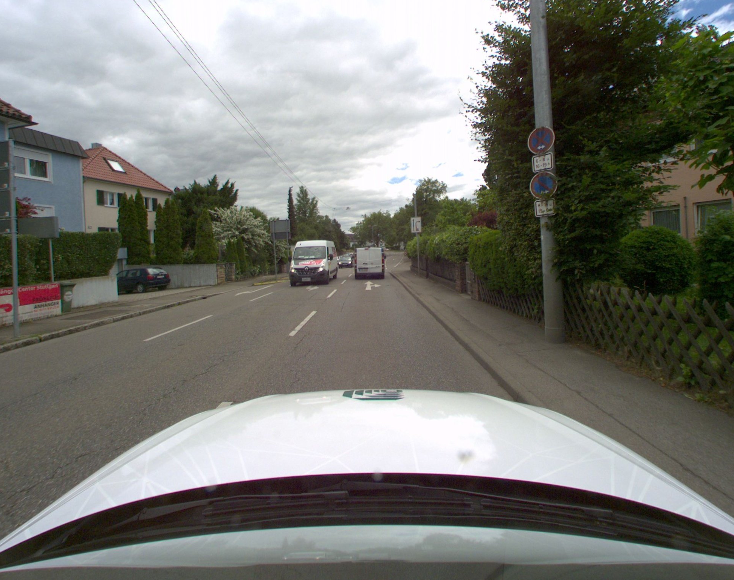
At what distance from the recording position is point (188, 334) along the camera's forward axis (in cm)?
740

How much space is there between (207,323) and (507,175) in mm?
7172

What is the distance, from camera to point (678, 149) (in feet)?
16.3

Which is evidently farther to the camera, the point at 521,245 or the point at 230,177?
the point at 230,177

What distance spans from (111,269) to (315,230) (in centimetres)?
5062

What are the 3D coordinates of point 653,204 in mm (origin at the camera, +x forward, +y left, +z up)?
(4391, -3521, 1038)

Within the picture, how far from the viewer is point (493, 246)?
7739mm

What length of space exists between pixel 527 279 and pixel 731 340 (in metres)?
3.47

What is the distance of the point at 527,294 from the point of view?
7079 mm

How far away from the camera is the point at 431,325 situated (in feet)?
24.7

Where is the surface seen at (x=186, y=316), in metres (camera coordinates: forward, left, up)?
(9.81, 4.74, -0.65)

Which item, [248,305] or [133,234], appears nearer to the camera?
[248,305]

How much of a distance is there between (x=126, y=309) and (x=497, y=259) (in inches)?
444

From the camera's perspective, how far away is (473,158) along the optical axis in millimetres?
6163

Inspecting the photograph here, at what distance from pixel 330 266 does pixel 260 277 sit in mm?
9357

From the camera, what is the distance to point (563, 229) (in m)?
5.13

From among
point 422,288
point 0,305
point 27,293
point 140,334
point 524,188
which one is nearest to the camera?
point 524,188

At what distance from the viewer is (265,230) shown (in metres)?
28.8

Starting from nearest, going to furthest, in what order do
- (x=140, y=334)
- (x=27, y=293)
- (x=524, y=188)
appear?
(x=524, y=188)
(x=140, y=334)
(x=27, y=293)

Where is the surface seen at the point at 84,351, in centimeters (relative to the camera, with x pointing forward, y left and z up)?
(645, 482, -102)

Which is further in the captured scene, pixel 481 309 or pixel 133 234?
pixel 133 234

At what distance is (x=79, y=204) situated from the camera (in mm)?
20296

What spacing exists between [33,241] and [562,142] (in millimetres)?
12907
